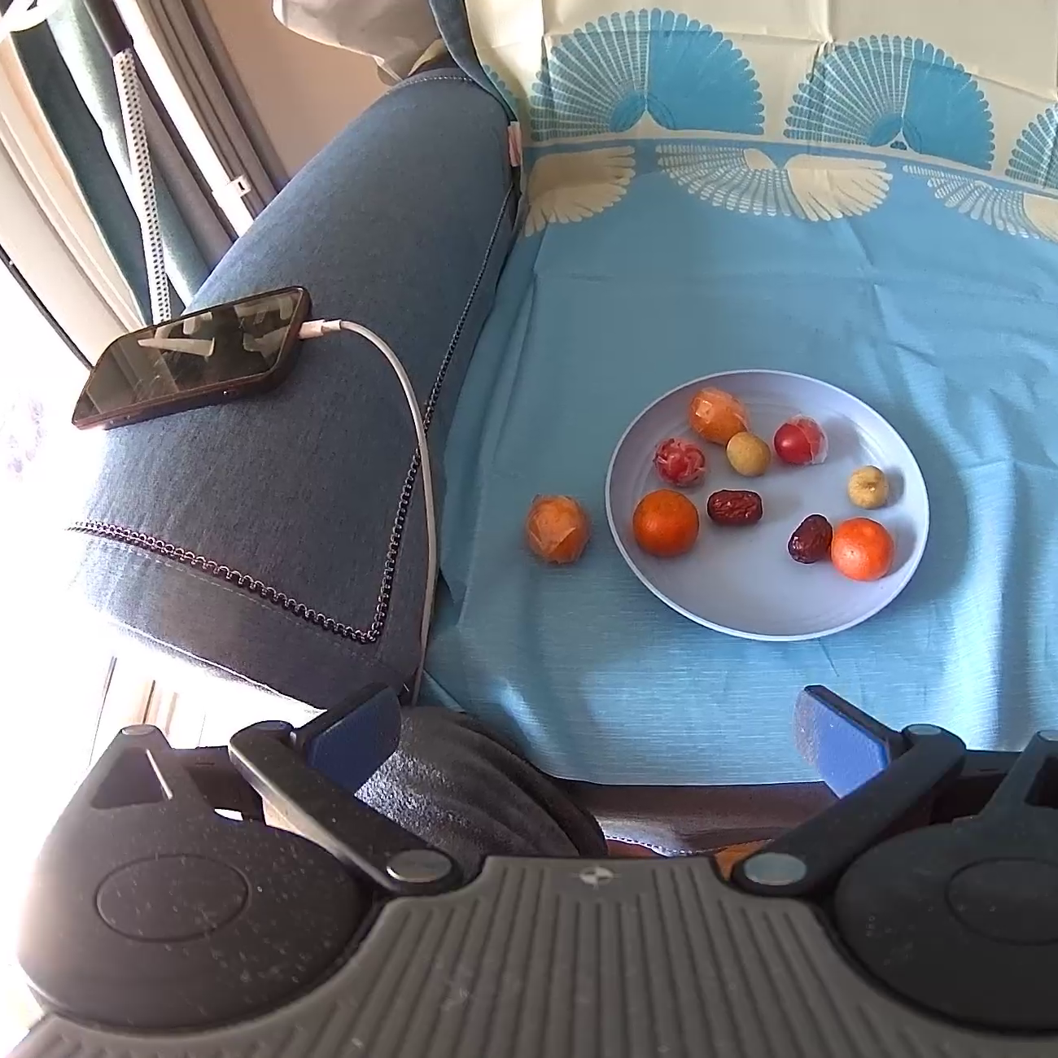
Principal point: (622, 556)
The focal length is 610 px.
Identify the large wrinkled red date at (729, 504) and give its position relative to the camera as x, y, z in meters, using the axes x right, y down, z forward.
(0.075, -0.023, 0.350)

